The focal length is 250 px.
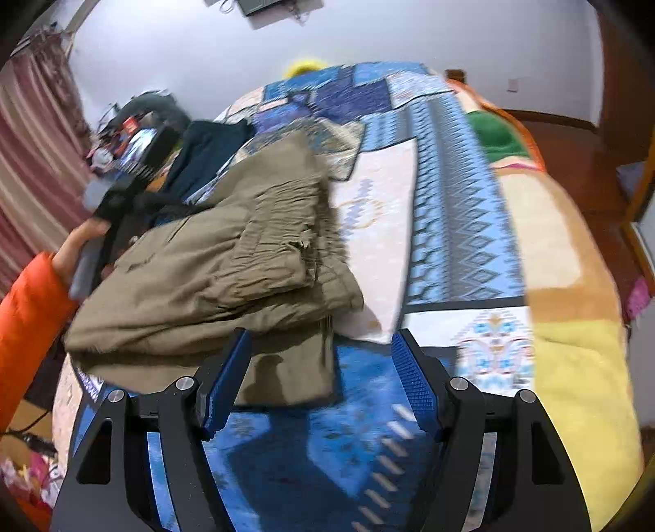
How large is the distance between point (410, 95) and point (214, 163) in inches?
16.54

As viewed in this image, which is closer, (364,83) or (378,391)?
(378,391)

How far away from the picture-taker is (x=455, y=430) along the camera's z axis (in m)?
0.052

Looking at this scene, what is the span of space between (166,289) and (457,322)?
0.175 metres

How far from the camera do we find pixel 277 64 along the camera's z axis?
3.556 ft

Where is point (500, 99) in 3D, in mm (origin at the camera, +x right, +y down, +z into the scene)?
(1147, -1098, 1014)

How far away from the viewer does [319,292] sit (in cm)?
13.4

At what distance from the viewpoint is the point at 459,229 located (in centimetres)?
17.7

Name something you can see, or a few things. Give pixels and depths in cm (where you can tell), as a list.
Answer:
- patterned blue patchwork bedspread (450, 229): 18.2 cm
- wooden floor (581, 164)
- striped curtain (37, 123)
- dark navy garment (209, 152): 49.4 cm
- orange sleeve (29, 307)

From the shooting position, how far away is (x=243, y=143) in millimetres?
476

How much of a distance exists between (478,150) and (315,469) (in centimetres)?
32.9

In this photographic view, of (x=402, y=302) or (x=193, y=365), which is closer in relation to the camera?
(x=193, y=365)

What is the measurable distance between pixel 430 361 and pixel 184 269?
0.137 meters

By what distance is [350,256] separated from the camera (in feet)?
0.739

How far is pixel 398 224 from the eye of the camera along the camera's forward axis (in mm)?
222

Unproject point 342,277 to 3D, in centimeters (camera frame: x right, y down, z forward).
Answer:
(1.2, 0.3, 13.8)

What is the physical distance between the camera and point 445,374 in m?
0.078

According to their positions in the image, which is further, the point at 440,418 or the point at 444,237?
the point at 444,237
